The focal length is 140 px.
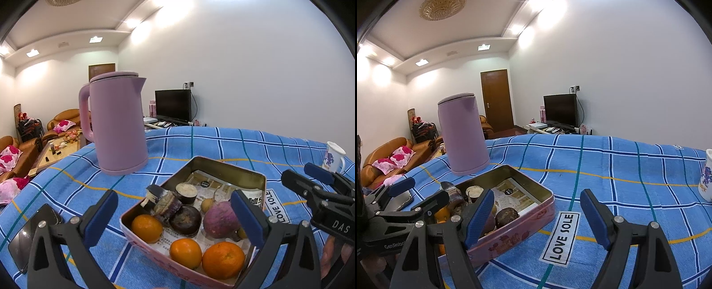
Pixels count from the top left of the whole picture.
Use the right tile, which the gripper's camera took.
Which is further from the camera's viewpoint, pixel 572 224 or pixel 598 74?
pixel 598 74

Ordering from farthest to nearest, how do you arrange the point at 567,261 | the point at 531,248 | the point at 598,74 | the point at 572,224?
1. the point at 598,74
2. the point at 572,224
3. the point at 531,248
4. the point at 567,261

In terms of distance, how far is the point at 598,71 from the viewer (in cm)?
131.6

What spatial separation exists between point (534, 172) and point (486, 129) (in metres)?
3.29

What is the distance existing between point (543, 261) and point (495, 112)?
447.5 centimetres

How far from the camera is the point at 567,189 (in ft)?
0.86

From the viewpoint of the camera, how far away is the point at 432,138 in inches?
118.75

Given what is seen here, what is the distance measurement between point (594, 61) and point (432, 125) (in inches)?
161.86

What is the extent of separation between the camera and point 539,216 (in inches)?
6.71

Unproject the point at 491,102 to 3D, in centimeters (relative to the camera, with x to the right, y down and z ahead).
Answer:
(-138.2, -134.6, 410.9)

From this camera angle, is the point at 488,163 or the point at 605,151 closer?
the point at 605,151

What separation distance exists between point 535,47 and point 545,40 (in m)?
0.40

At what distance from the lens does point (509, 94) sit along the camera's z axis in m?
4.29

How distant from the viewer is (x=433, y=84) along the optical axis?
10.330ft

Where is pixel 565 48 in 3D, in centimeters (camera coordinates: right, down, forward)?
(45.1, -143.7, 164.6)

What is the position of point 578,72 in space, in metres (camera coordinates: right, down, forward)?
(0.587, -0.966, 1.596)

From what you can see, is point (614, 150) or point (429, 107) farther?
point (429, 107)

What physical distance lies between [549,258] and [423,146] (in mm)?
3529

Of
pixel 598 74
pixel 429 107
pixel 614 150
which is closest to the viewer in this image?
pixel 614 150

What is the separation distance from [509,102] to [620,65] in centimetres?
377.0

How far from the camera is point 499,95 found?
13.681ft

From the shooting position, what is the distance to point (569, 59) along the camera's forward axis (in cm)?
166.3

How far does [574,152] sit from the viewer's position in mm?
346
